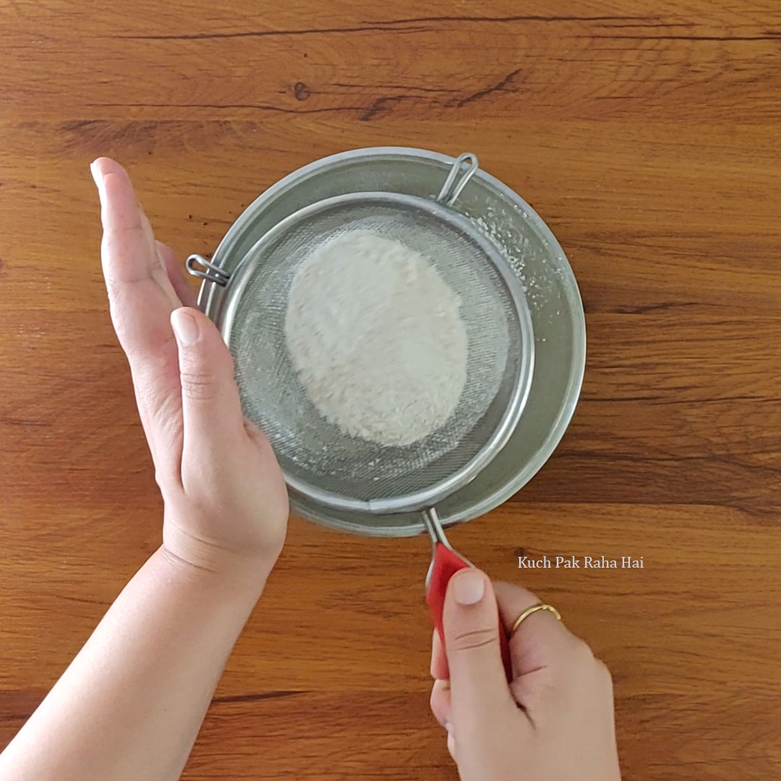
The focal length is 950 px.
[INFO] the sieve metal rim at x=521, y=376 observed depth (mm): 469
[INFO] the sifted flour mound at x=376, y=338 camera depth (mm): 444
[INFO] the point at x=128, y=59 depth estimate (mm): 477
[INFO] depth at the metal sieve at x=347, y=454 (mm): 478
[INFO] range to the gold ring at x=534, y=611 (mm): 428
